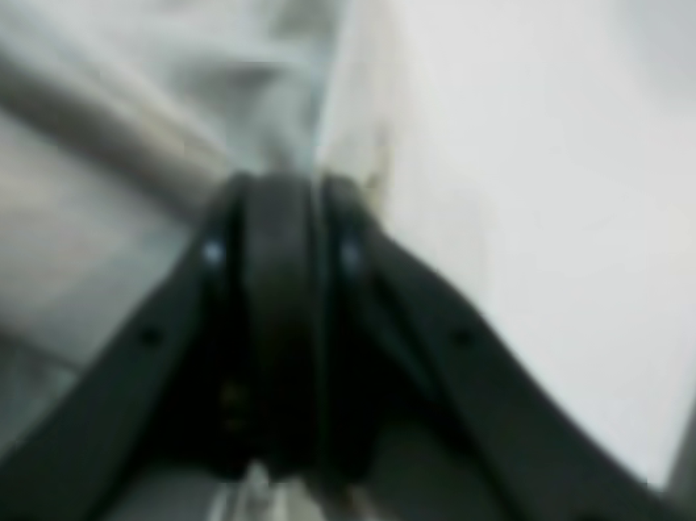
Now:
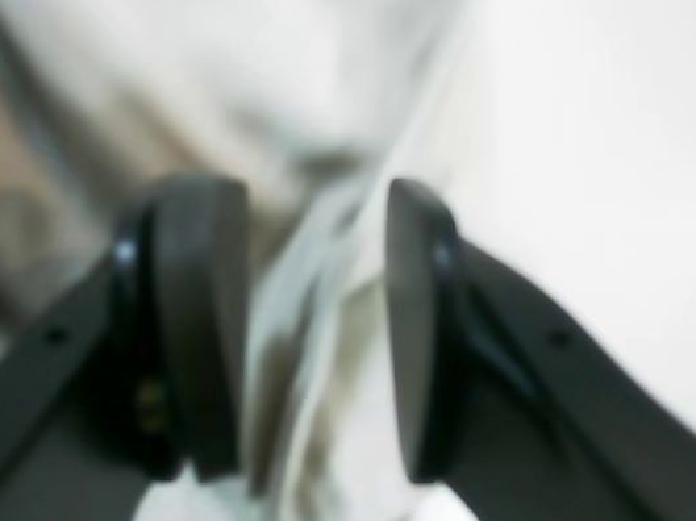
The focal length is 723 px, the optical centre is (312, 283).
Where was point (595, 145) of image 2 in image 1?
[530, 101]
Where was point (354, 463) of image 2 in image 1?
hidden
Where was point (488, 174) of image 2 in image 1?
[422, 133]
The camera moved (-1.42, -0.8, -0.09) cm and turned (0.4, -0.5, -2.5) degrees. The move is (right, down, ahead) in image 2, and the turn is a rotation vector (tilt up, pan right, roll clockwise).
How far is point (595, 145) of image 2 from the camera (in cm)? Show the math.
Same point in image 1: (530, 101)
Lens distortion: small
Without the rotation = (530, 101) rotated by (-0.4, 0.5, 2.5) degrees = (544, 116)
Parallax in x = 544 - 595 = -51 px
Pixels from centre = 544 - 312 = 232 px
Depth = (focal length * move right - pixels from centre * move ahead) / parallax = (723 * (-1.42) - 232 * (-0.09)) / (-51) = (-1026.66 - (-20.88)) / (-51) = -1005.78 / (-51) = 19.7 cm
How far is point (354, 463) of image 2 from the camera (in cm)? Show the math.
Same point in image 1: hidden, so can't triangulate
Depth by eye ≈ 17.2 cm
